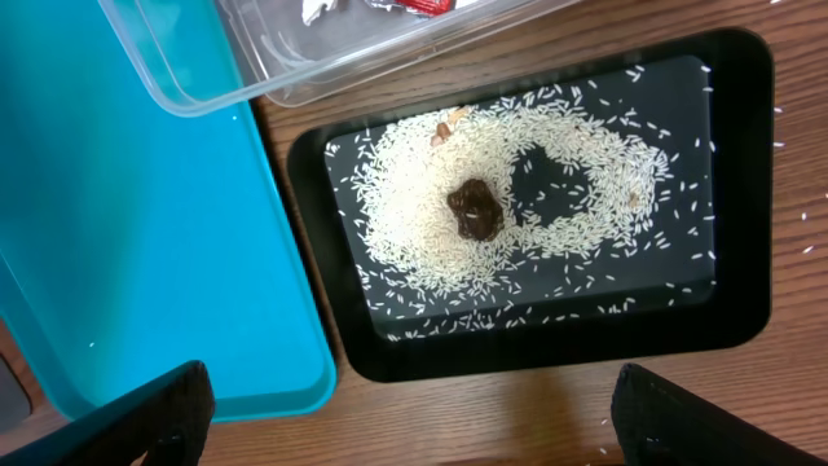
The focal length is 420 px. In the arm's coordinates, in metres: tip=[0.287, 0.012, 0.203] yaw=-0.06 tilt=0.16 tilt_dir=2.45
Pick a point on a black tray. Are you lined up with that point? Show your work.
Black tray: pixel (714, 319)
Spot straight below the gripper: (452, 186)
Gap right in the image ≈ 0.181 m
Gap up in the image ≈ -0.085 m
Image right, in the arm's axes = (cos(yaw), sin(yaw)) = (cos(-0.06), sin(-0.06)) = (0.998, -0.060)
Image up, in the arm's axes = (-sin(yaw), cos(yaw)) = (0.060, 0.998)
Move = gap right · image right + gap up · image up = 0.181 · (0.998, -0.060) + (-0.085) · (0.060, 0.998) = (0.176, -0.096) m
Goal = tip + move = (0.287, 0.012) + (0.176, -0.096) = (0.463, -0.084) m
Distance to move = √(0.176² + (-0.096)²) = 0.200 m
Lined up (within 0.02 m)? 0.200 ≥ 0.02, so no
